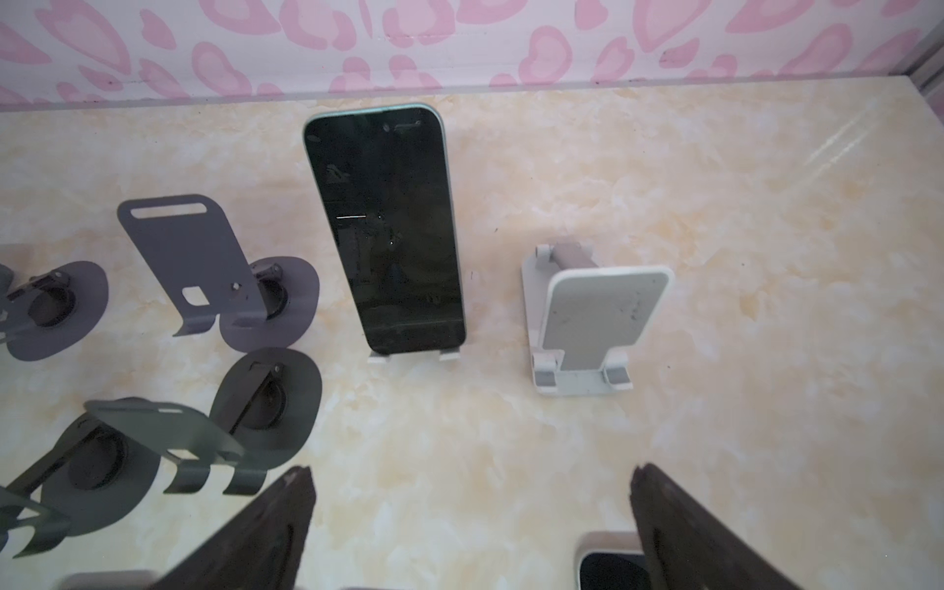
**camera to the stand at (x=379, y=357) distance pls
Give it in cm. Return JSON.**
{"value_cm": 23.7}

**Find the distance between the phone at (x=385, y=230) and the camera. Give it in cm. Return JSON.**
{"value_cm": 18.9}

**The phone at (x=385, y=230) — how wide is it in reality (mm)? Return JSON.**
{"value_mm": 71}

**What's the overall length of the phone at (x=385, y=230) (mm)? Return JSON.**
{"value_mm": 145}

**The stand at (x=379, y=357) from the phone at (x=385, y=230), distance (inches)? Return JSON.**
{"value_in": 3.6}

